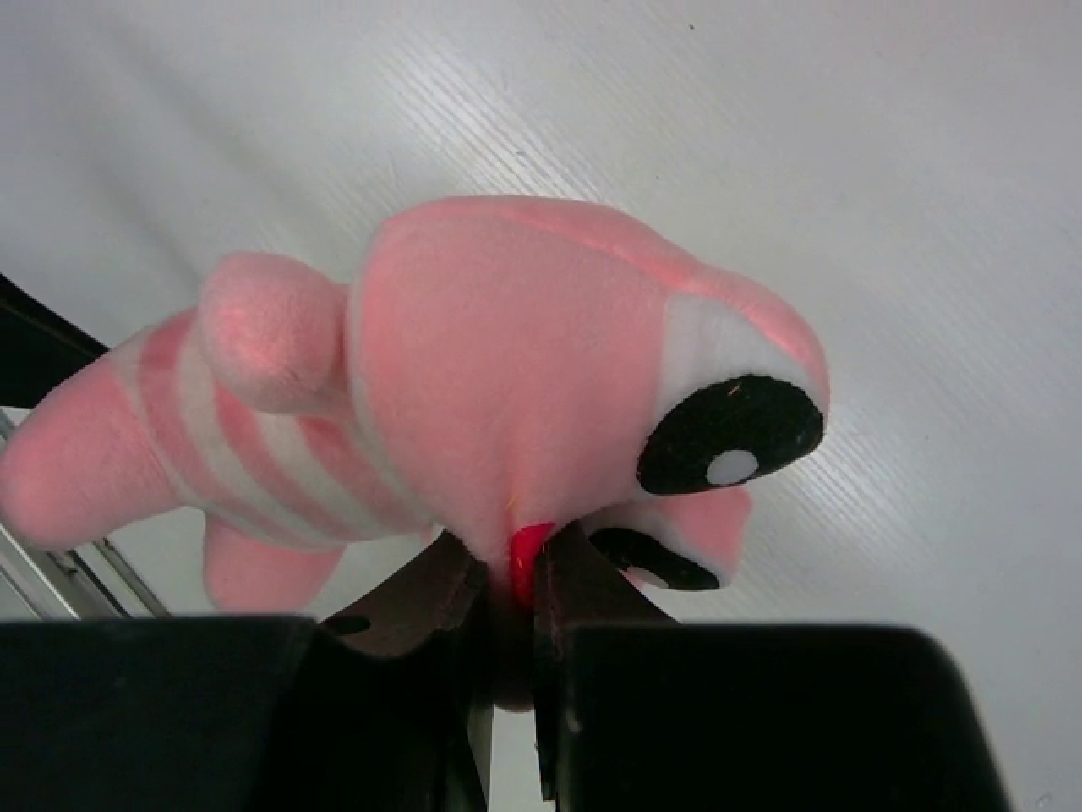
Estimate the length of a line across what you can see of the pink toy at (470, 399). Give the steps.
Real span ≈ 16.3 cm
Endpoints: (31, 416), (827, 387)
Apparent span = √((827 - 31)² + (416 - 387)²) = 797 px
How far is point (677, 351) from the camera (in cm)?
10.9
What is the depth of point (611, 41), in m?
0.272
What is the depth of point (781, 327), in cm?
11.3
